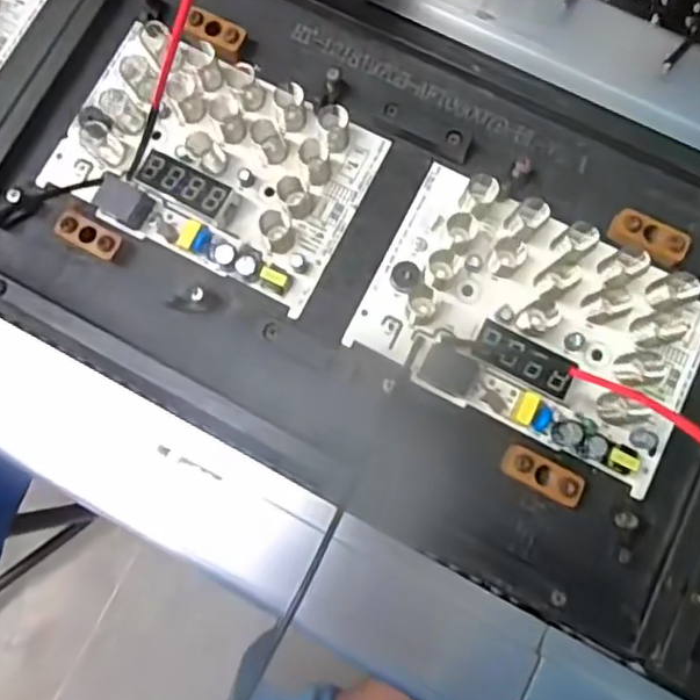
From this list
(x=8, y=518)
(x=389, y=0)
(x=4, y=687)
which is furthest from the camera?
(x=4, y=687)

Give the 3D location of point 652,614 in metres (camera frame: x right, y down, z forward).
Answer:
(0.114, 0.097, 0.287)

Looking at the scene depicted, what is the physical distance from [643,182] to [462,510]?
0.160m

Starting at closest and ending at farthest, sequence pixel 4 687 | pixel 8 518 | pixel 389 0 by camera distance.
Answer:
pixel 389 0 → pixel 8 518 → pixel 4 687

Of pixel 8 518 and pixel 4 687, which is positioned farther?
pixel 4 687

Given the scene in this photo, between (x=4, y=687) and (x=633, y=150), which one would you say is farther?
(x=4, y=687)

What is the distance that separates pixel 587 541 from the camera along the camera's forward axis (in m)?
0.296

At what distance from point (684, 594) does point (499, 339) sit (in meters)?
0.117

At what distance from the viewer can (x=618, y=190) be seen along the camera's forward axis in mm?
306

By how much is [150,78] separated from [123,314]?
109 mm

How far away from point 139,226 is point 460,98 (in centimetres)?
15.7

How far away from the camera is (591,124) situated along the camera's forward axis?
0.306 metres

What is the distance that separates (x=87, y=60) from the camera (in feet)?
1.026

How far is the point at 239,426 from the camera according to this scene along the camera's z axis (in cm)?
29.6

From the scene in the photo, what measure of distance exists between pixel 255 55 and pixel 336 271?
0.357 ft

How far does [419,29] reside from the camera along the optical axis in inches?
11.79

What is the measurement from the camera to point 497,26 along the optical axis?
304mm

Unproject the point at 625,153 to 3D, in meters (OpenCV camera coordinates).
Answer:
(0.122, -0.089, 0.305)

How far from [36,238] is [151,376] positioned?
0.289 feet

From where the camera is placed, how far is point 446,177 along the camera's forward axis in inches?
12.16

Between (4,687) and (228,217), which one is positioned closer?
(228,217)

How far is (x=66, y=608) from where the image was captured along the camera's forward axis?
3.636 ft

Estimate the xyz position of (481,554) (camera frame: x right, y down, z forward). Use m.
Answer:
(0.052, 0.078, 0.299)
